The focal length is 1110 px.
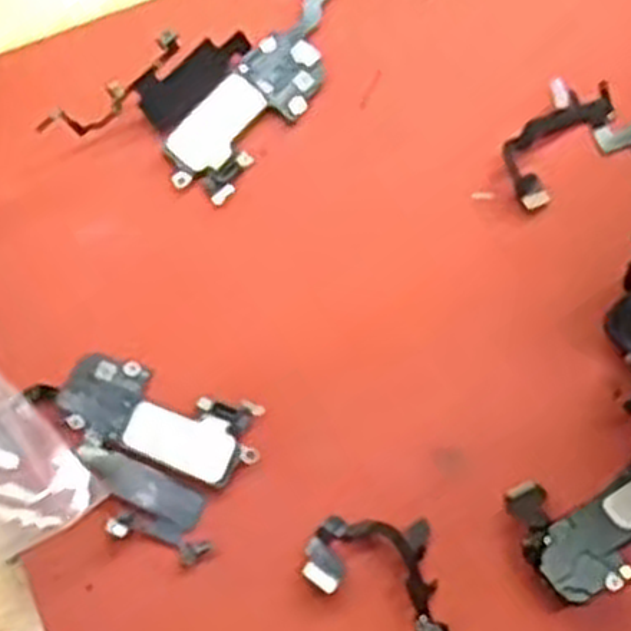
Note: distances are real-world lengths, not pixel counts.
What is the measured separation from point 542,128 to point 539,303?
0.124 ft

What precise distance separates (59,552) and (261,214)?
0.269ft

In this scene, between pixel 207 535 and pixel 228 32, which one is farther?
pixel 228 32

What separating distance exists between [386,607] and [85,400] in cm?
7.4

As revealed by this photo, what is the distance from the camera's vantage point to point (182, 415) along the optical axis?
8.86 inches

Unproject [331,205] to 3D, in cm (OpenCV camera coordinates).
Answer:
(0.3, -2.3, 24.1)

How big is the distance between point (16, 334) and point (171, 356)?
32 millimetres

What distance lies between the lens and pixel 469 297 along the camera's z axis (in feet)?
0.776

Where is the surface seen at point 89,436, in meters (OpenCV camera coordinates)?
(-0.046, 0.025, 0.223)

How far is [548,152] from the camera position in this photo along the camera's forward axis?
0.241 meters

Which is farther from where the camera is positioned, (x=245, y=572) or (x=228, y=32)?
(x=228, y=32)

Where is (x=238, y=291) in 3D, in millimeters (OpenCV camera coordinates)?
(-16, -5, 233)

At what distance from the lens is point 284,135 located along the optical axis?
24.3cm

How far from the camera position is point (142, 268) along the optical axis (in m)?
0.233

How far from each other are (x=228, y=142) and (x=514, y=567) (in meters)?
0.106

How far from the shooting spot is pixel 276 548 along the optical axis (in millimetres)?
222

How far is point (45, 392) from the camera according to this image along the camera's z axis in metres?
0.225

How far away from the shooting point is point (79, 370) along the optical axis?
0.743 ft

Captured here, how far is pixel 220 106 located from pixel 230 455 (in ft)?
0.246

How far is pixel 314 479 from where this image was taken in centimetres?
22.5
